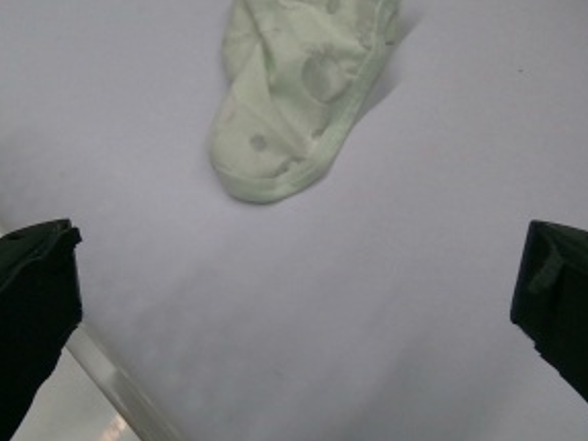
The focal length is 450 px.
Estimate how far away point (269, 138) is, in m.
0.224
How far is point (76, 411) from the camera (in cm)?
18.5
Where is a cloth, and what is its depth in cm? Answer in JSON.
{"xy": [300, 87], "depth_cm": 23.0}
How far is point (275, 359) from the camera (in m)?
0.183
